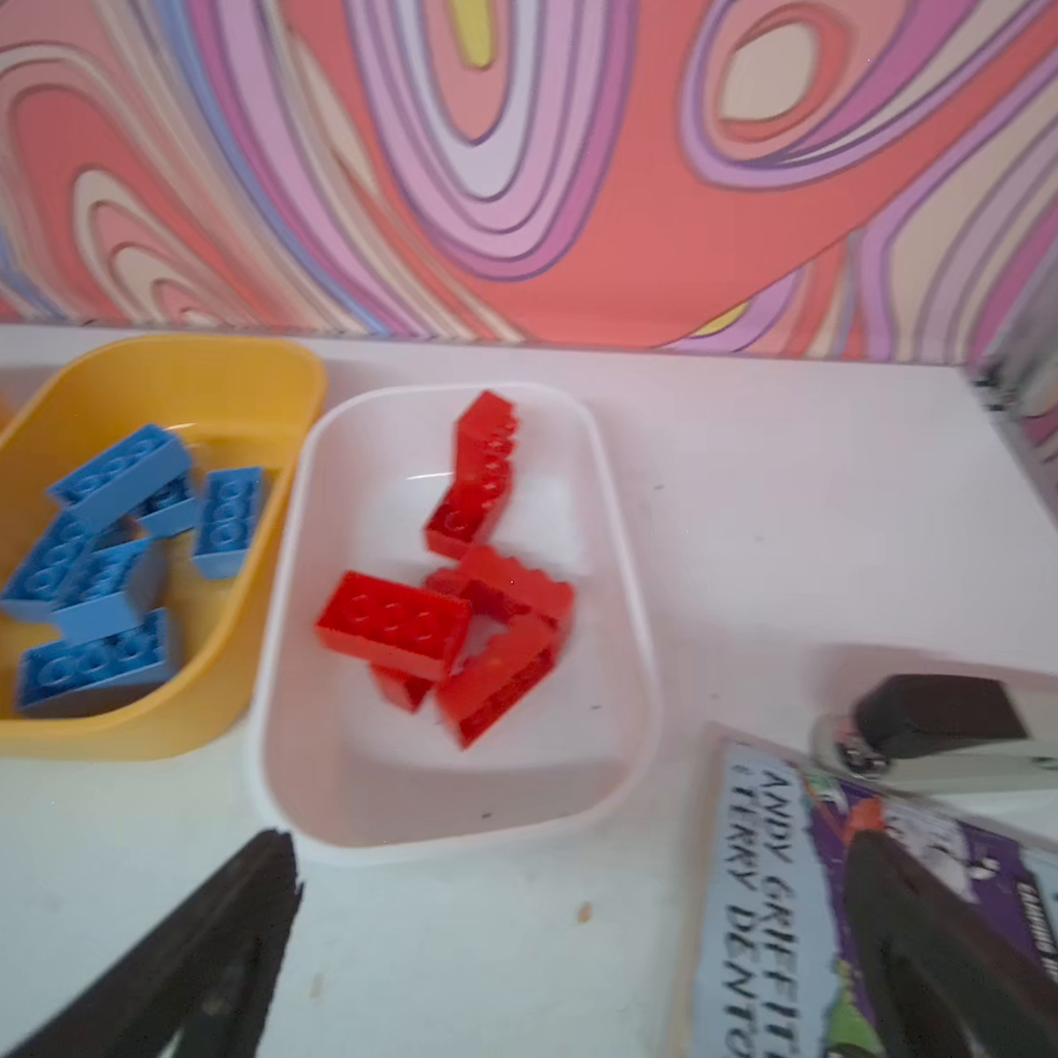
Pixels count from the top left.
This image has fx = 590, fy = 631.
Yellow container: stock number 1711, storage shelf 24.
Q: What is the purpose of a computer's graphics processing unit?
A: A graphics processing unit performs many calculations in parallel, chiefly to render images and video.
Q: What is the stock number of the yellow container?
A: Stock number 1711.
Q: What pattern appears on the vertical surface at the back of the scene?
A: It has a pattern of colourful swirls and curving bands.
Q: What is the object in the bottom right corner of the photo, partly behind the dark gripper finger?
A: It is a book.
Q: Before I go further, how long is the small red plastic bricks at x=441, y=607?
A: 0.066 m
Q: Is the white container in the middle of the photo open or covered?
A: The white container is open.
